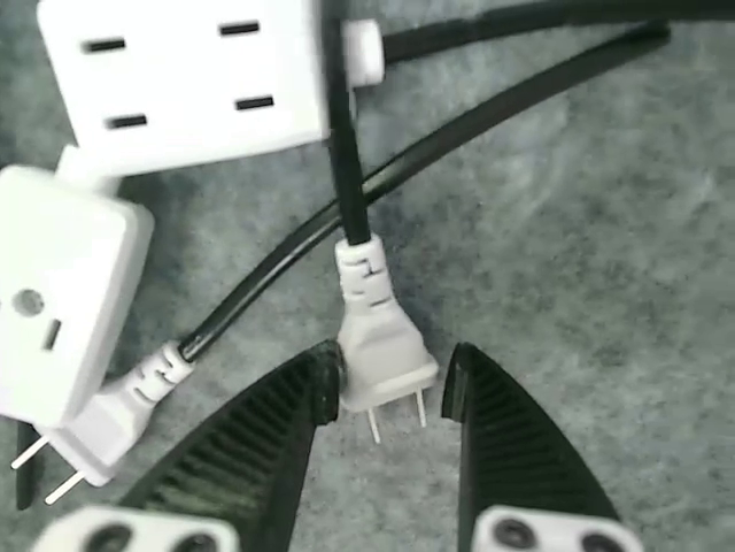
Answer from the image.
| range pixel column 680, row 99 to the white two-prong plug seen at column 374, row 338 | 0.085 meters |
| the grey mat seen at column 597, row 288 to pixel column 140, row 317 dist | 0.114 meters |
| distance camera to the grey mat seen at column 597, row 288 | 0.128 meters |
